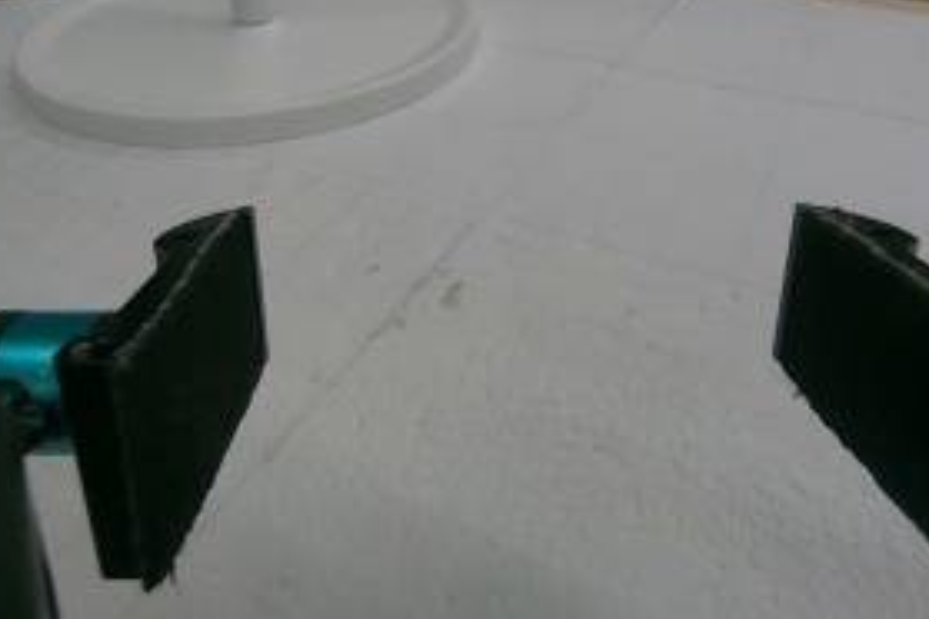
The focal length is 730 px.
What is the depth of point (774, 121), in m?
0.272
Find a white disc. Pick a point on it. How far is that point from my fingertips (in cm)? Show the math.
Where the fingertips would meet: at (502, 264), depth ≈ 11.2 cm
White disc: at (144, 74), depth ≈ 29.3 cm
Forward = object depth − fingertip depth = 29.3 − 11.2 = 18.1 cm
Right of the fingertips ≈ -13.1 cm
Down from the fingertips ≈ -6.6 cm
Straight-line distance = √(forward² + right² + down²) = √(18.1² + (-13.1)² + (-6.6)²) = 23.3 cm
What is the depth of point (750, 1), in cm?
38.0
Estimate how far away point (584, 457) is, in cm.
15.3
